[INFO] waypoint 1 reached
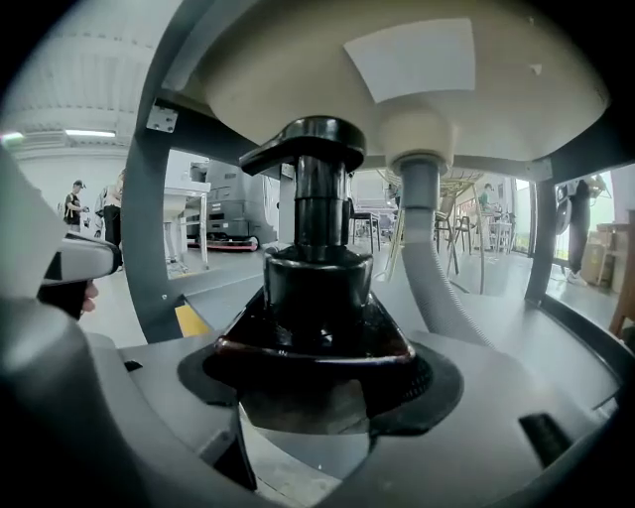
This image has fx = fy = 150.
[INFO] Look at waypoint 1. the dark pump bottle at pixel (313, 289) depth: 7.3 cm
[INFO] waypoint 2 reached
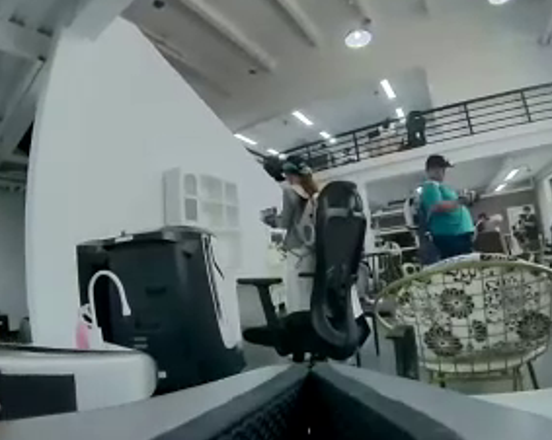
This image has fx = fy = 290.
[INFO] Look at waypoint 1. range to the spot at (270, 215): 161.8 cm
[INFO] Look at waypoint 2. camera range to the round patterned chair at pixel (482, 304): 51.5 cm
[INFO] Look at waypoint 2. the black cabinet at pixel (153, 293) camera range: 154.4 cm
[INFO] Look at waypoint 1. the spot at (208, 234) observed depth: 125.3 cm
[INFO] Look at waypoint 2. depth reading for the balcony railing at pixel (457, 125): 484.1 cm
